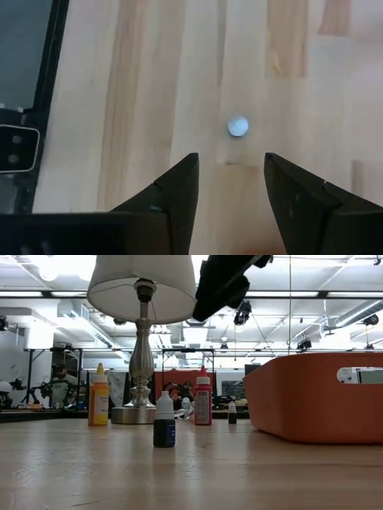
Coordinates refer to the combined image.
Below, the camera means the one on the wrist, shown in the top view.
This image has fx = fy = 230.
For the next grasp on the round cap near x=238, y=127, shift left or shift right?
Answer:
Right
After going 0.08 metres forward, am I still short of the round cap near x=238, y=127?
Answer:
Yes
